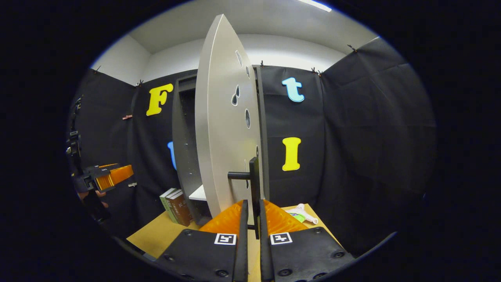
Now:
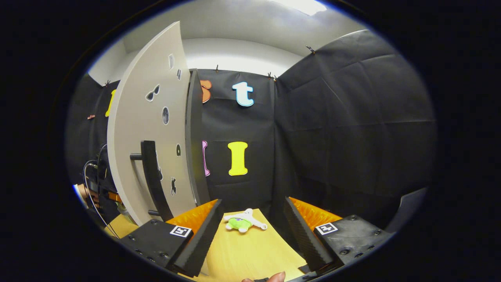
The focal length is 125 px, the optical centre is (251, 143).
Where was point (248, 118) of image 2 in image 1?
[299, 113]
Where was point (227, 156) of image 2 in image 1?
[281, 151]
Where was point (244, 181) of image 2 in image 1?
[295, 176]
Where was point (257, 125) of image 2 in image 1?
[309, 121]
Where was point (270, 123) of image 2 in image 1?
[321, 119]
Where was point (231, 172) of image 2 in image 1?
[284, 167]
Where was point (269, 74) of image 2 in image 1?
[313, 69]
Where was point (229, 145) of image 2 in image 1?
[284, 140]
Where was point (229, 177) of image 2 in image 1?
[283, 172]
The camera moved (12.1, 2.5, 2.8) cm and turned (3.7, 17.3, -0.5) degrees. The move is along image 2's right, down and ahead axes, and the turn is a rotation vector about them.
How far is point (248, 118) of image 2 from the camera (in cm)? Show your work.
Same point in image 1: (299, 113)
Lens distortion: too large to triangulate
Estimated depth ≈ 93.5 cm
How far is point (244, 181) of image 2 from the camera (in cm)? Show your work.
Same point in image 1: (295, 176)
Lens distortion: too large to triangulate
Estimated depth ≈ 92.8 cm
